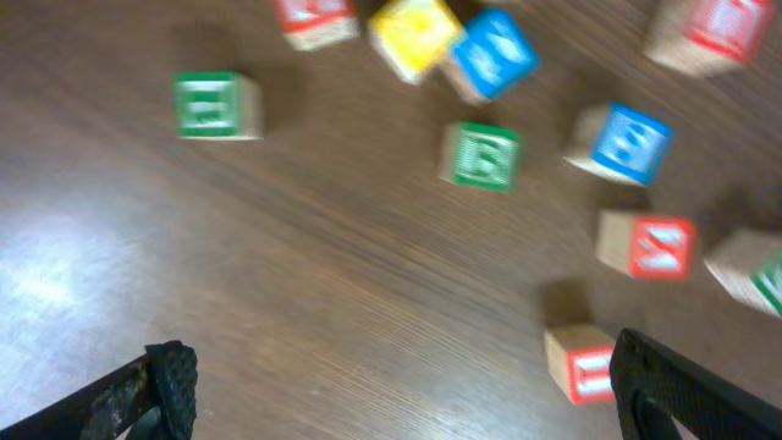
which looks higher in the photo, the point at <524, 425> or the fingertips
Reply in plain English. The fingertips are higher in the photo.
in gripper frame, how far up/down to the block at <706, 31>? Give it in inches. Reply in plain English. The up/down offset of the block at <706, 31> from the tool axis, in the gripper frame, is 2.8 in up.
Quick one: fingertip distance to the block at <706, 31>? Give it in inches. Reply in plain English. The block at <706, 31> is located 8.5 in from the end effector's fingertips.
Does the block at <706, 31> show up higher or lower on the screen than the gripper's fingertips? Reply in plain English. In the image, the block at <706, 31> appears higher than the gripper's fingertips.
